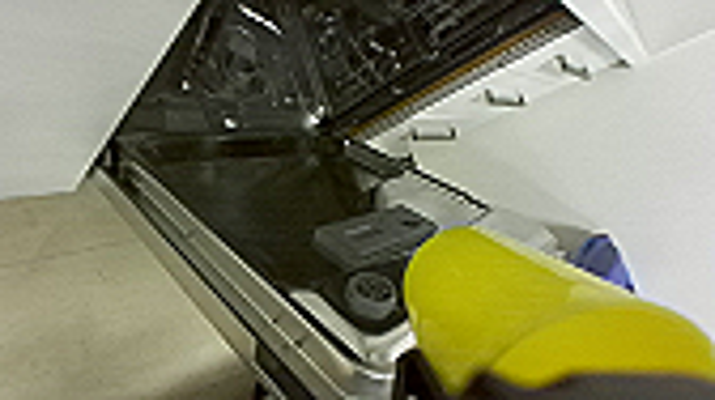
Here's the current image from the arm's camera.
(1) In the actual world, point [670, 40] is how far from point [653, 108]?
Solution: 7.1 inches
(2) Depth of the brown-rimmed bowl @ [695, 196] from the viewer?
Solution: not in the image
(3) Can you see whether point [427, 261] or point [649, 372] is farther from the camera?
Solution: point [427, 261]
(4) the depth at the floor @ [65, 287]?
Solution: 29.1 inches
